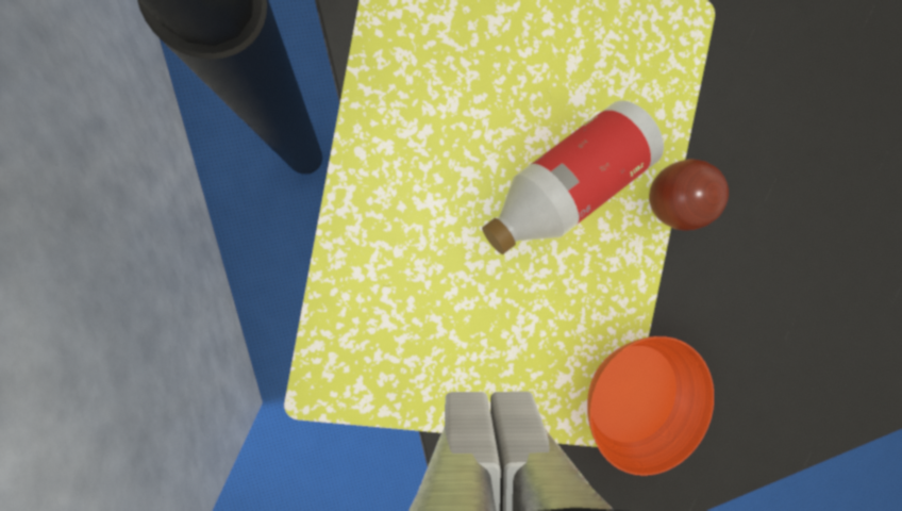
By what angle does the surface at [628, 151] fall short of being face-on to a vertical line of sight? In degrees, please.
4°
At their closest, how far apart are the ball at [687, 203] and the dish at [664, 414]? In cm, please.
10 centimetres
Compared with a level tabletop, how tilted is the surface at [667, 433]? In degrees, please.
57°
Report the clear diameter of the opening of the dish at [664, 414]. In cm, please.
13 centimetres
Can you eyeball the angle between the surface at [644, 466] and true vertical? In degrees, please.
20°
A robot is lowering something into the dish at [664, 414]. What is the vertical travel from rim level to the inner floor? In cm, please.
3 centimetres
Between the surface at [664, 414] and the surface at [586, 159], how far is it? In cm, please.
29 centimetres
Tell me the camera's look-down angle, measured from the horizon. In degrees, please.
76°
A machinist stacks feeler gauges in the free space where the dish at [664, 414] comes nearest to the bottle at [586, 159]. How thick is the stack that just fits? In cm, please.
12 centimetres
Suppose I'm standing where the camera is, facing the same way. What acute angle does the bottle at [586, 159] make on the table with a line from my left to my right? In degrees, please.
36°
